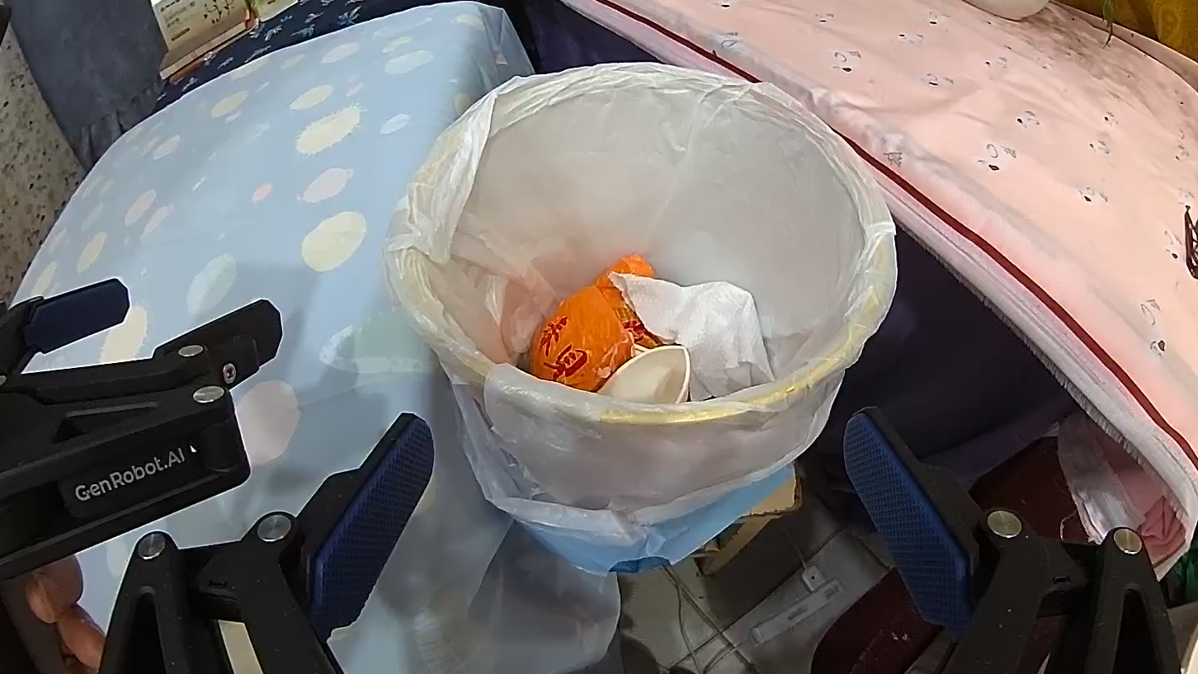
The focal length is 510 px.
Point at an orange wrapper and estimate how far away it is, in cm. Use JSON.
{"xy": [576, 346], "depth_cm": 35.2}
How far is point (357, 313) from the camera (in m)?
0.226
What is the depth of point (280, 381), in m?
0.200
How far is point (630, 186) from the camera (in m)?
0.383
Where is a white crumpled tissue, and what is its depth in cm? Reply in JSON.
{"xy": [712, 325], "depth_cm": 38.3}
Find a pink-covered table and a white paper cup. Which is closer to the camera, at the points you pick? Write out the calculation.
Pink-covered table: at (926, 53), depth ≈ 33.9 cm
White paper cup: at (650, 374), depth ≈ 29.8 cm
Compare the depths: 29.8 < 33.9
Closer to the camera: white paper cup
